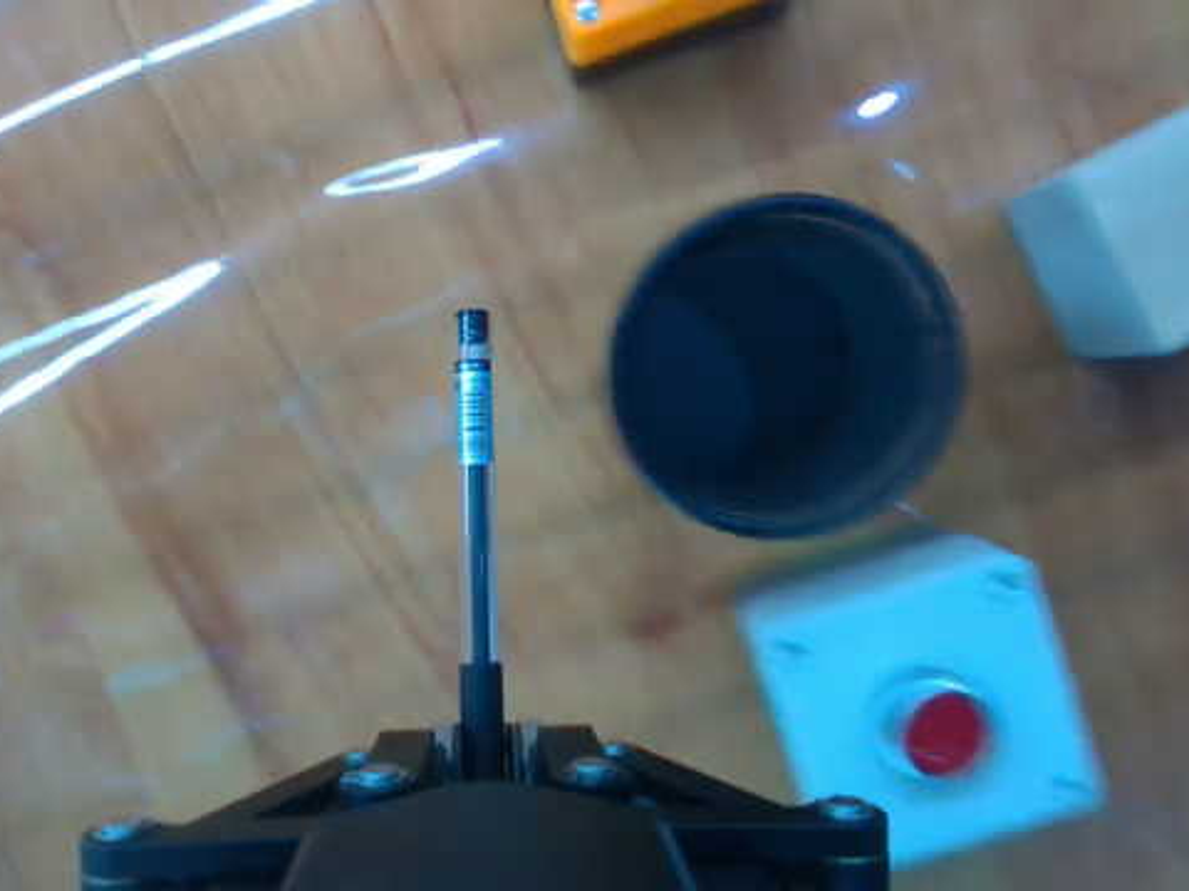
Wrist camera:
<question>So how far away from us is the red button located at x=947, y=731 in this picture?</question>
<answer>29.3 centimetres</answer>
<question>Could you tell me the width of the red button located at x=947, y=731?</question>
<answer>2.1 centimetres</answer>
